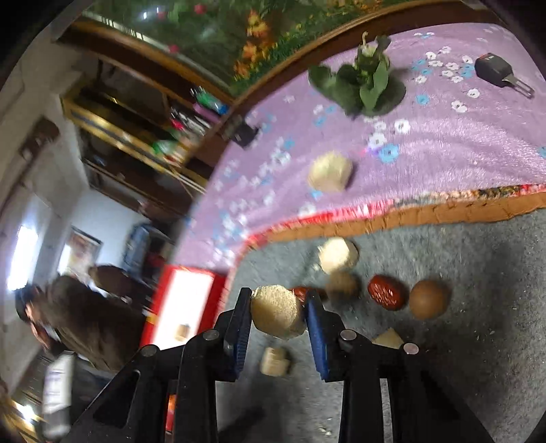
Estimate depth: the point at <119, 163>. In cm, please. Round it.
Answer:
289 centimeters.
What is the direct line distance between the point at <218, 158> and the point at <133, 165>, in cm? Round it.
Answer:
272 centimeters.
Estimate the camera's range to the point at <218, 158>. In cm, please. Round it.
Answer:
165 centimeters.
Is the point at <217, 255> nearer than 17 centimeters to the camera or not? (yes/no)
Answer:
No.
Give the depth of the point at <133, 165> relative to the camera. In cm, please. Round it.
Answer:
311 centimeters.
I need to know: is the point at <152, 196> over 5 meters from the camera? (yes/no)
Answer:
No.
